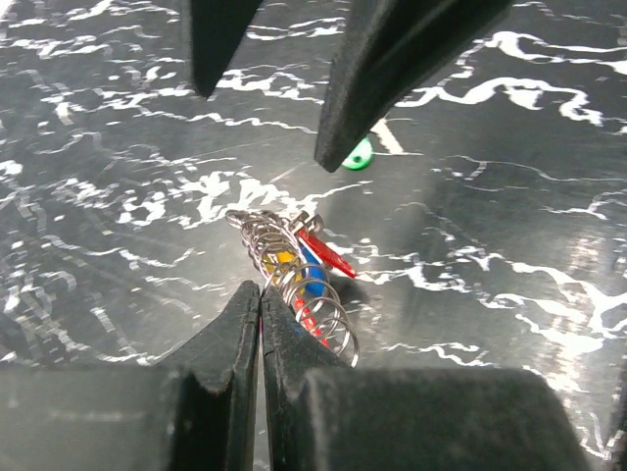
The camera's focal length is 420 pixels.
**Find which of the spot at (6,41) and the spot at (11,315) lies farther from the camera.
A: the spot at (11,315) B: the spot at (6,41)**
B

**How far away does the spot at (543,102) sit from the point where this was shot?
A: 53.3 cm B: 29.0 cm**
B

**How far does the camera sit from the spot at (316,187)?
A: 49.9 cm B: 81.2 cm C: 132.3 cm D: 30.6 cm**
D

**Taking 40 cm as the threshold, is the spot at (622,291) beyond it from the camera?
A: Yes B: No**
B

